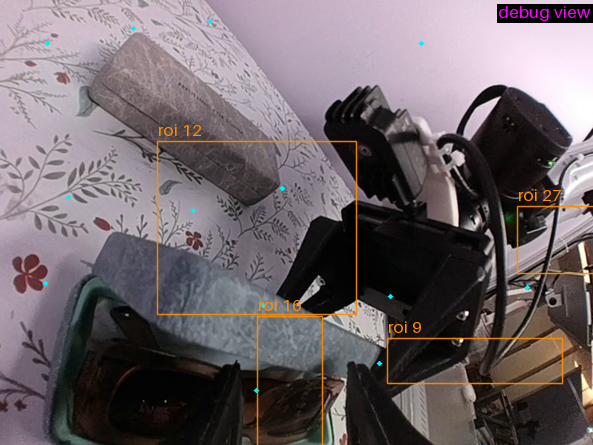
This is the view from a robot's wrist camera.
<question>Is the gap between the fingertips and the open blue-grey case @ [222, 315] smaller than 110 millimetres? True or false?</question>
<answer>True.</answer>
